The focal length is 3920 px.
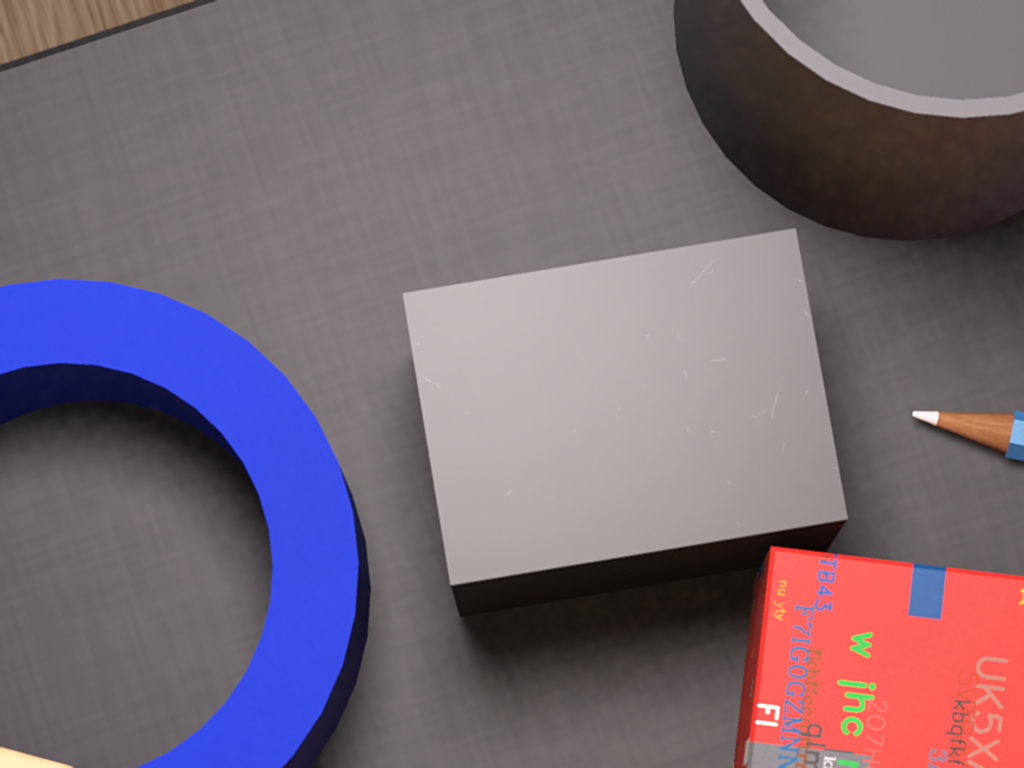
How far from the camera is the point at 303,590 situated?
0.705 m

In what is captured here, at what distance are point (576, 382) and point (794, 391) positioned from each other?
39 mm

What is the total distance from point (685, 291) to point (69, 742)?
15.3cm

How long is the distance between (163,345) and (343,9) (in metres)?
0.093

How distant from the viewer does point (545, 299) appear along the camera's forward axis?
0.696 m

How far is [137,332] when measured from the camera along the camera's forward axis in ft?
2.338

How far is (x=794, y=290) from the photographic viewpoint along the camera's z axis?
0.695 m

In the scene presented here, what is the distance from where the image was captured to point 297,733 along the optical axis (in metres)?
0.702

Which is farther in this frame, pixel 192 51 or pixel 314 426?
pixel 192 51

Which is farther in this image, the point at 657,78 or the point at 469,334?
the point at 657,78

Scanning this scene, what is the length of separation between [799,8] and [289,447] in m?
0.140

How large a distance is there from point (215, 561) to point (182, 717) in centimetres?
3.1

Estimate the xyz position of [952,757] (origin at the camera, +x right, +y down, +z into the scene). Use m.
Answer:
(0.077, 0.065, 0.686)

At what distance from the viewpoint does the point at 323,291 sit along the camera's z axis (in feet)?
2.500

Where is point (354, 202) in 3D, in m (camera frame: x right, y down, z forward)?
(-0.031, -0.035, 0.765)

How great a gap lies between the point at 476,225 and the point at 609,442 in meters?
0.086

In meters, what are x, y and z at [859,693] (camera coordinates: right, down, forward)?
(0.061, 0.054, 0.687)

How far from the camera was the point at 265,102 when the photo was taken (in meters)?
0.768

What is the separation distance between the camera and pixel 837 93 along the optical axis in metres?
0.657

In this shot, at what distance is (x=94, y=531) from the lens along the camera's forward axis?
756mm
